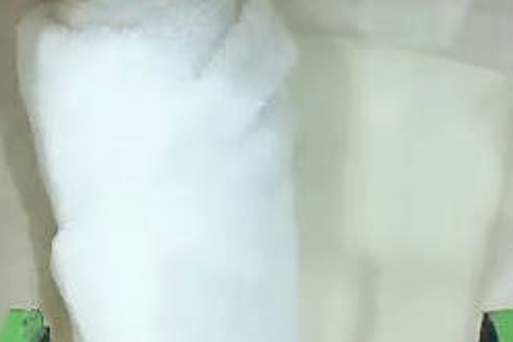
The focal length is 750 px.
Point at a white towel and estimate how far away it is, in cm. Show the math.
Pixel: (174, 299)
Endpoints: (54, 277), (298, 264)
Apparent span = sqrt((298 - 54)**2 + (277 - 264)**2) = 244 px
Real span ~ 7.4 cm
Distance = focal length * real span / apparent span = 750 * 7.4 / 244 = 22.7 cm
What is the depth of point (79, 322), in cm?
21.9
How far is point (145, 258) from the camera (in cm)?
20.5
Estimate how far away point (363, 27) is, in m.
0.27
